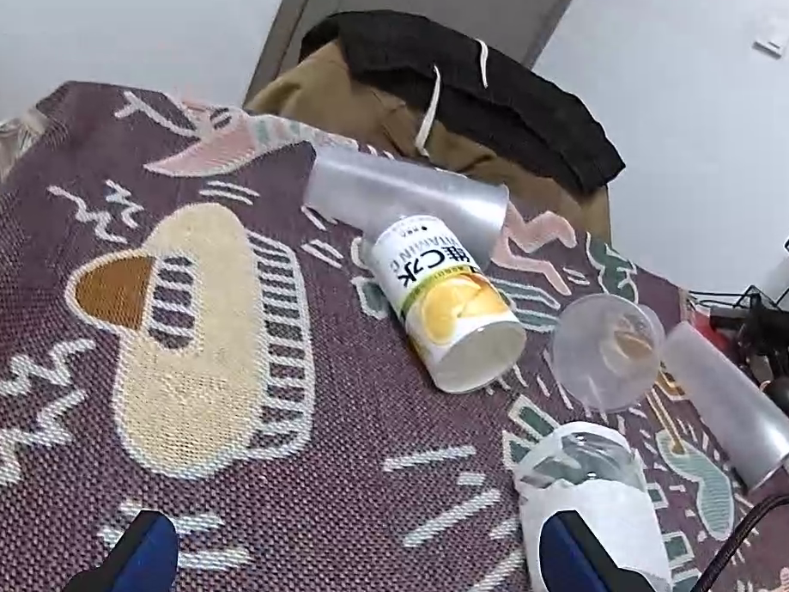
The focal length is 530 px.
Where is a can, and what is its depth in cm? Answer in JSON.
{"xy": [462, 326], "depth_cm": 28.4}
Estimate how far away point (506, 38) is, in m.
1.49
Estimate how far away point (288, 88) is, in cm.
60.4
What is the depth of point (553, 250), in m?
0.56
